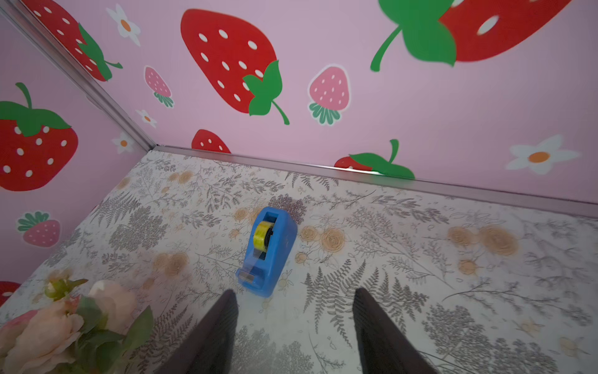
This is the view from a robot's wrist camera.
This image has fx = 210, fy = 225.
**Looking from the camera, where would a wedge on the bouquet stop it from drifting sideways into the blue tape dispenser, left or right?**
Right.

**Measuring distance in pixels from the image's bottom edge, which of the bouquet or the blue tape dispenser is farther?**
The blue tape dispenser.

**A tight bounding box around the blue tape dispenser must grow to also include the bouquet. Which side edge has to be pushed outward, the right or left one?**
Left.

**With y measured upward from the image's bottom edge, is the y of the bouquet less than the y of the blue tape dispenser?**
Yes.

